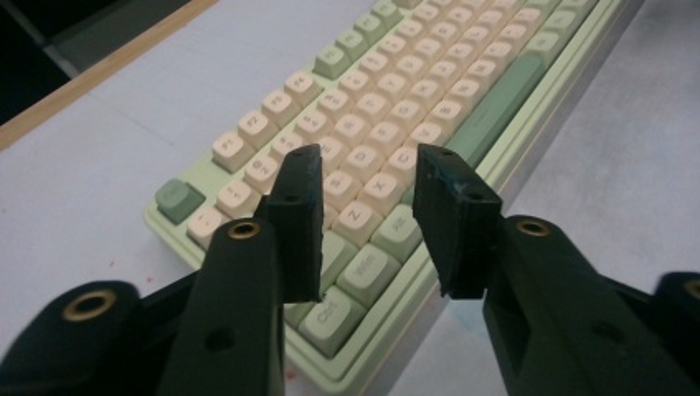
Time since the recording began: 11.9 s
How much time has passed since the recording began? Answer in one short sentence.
11.9 s have passed since the recording began.
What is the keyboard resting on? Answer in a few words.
A pale, whitish tabletop
Estimate the camera's range to the keyboard at (397, 91). Answer in millimetres. No need to be exact. Just the number.
199
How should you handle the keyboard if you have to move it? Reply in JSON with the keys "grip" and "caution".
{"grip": "hold it by the edges of its case", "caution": "avoid pressing the keys or pulling on the keycaps"}
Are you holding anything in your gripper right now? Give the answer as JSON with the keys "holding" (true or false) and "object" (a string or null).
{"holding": false, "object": null}
